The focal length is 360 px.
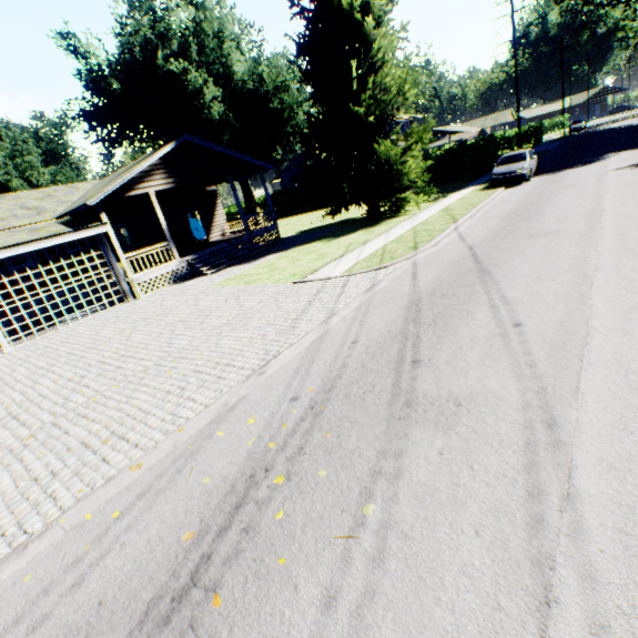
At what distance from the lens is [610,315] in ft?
17.2

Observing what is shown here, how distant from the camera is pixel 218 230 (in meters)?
25.5

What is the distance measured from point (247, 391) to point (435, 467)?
3329 mm

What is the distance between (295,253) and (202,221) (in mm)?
10618

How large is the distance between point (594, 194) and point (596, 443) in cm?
1309

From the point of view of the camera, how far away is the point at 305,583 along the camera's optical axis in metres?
2.87

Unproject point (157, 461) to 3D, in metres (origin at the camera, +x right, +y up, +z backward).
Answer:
(-2.17, -1.89, -4.81)

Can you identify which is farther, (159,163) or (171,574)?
(159,163)

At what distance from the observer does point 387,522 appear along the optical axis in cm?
317

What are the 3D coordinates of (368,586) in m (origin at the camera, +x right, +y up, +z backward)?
(0.38, -2.01, -2.73)

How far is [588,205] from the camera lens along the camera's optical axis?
11386mm

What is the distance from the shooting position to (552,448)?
11.2ft

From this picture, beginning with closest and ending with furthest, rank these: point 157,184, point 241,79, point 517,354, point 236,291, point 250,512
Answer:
point 250,512
point 517,354
point 236,291
point 157,184
point 241,79

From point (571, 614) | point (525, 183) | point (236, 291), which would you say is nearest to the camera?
point (571, 614)

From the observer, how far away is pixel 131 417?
6.01 m

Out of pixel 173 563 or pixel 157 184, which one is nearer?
pixel 173 563

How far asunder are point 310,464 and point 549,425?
257 cm

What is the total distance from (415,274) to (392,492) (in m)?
6.83

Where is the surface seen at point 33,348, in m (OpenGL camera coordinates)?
(-10.21, -1.06, -12.80)

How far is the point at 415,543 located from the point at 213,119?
33.2 metres

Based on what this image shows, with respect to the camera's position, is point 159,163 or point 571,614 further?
point 159,163

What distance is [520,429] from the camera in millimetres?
3728

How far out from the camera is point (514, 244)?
31.6 ft
